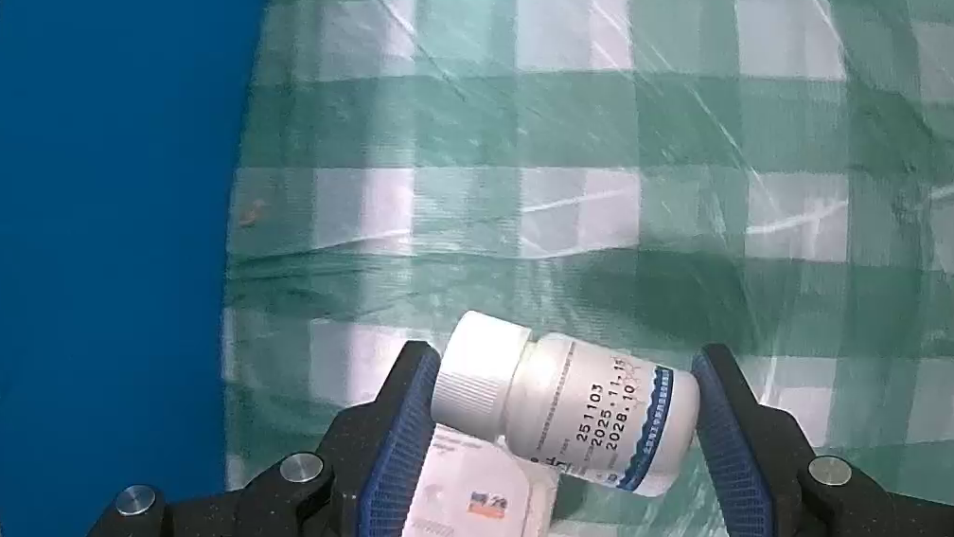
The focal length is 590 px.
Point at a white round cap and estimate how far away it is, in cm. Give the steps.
Position in the image: (485, 348)
Opposite edges: (441, 362), (509, 385)
Apparent size = √((509 − 441)² + (385 − 362)²) = 72 px
Physical size ≈ 1.4 cm
Depth = focal length × physical size ÷ apparent size = 590 × 1.4 ÷ 72 = 11.5 cm
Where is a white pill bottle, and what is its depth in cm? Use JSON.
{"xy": [590, 411], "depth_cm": 10.6}
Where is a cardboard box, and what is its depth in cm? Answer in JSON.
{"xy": [96, 360], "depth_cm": 11.6}
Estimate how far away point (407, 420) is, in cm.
9.4
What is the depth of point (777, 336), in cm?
16.8
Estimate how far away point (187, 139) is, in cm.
15.4
